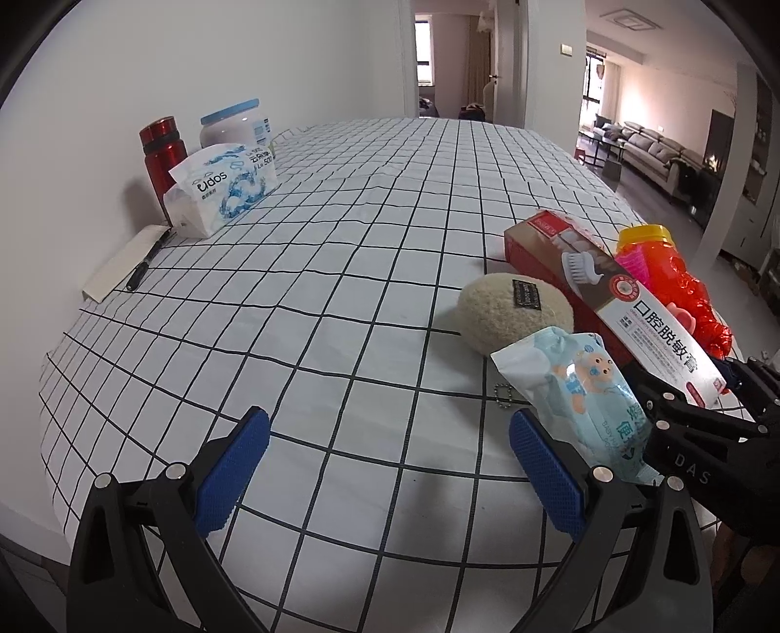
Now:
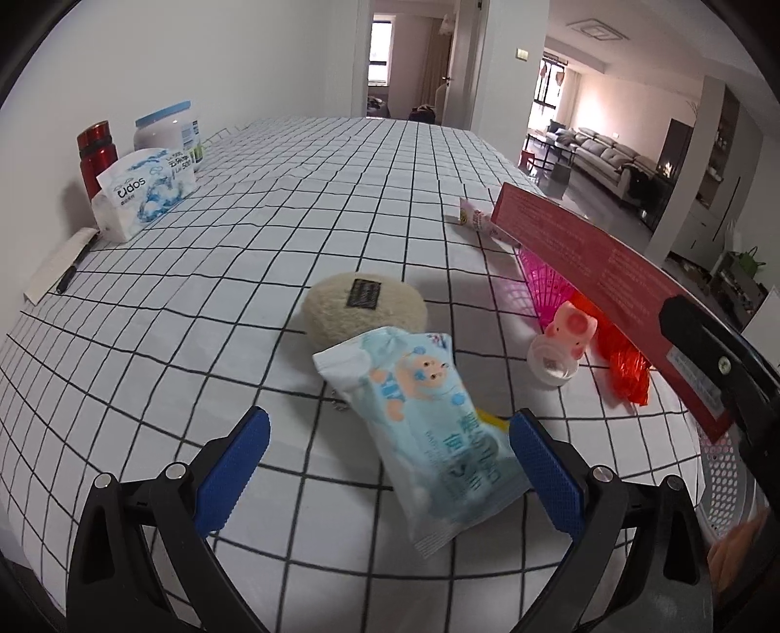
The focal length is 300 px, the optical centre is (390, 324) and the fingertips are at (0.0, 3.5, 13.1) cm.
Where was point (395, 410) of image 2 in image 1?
[578, 403]
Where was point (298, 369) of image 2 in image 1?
[456, 370]
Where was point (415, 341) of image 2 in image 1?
[582, 340]
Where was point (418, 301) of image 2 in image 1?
[565, 301]
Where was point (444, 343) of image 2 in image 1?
[599, 341]
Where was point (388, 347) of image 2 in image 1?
[560, 346]
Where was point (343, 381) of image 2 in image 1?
[527, 378]
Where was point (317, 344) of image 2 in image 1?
[479, 344]
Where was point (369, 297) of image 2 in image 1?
[532, 298]
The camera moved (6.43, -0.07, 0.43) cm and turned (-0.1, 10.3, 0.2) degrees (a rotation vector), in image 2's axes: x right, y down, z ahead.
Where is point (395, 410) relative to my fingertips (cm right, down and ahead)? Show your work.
Same point in image 1: (578, 403)
Lens distortion: too large to triangulate
Estimated depth ≈ 12.7 cm
Right of the camera = (x - centre x) * depth / focal length = (395 - 390) * 12.7 / 300 = 0.2 cm
Down from the camera = (y - centre y) * depth / focal length = (410 - 324) * 12.7 / 300 = 3.6 cm
From the fingertips = (right, down, depth) - fingertips = (0.2, 3.6, 12.7) - (0.0, 3.5, 13.1) = (0.2, 0.1, -0.4) cm
Between the fingers? yes
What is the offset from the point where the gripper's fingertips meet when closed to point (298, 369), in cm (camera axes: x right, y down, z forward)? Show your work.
Same point in image 1: (456, 370)
Lens distortion: small
Without the rotation = (456, 370) rotated by (0.1, -10.3, -0.2) degrees = (401, 368)
Disparity in x = 401 - 298 = 103 px
Pixels from centre = 401 - 390 = 11 px
Depth = (focal length * move right - pixels from centre * move ahead) / disparity = (300 * 6.43 - 11 * 0.43) / 103 = (1929 - 4.73) / 103 = 1924.27 / 103 = 18.7 cm
Right of the camera ≈ -6.0 cm
Down from the camera ≈ 2.9 cm
From the fingertips = (right, down, depth) - fingertips = (-6.0, 2.9, 18.7) - (0.0, 3.5, 13.1) = (-6.0, -0.6, 5.6) cm
Between the fingers? no
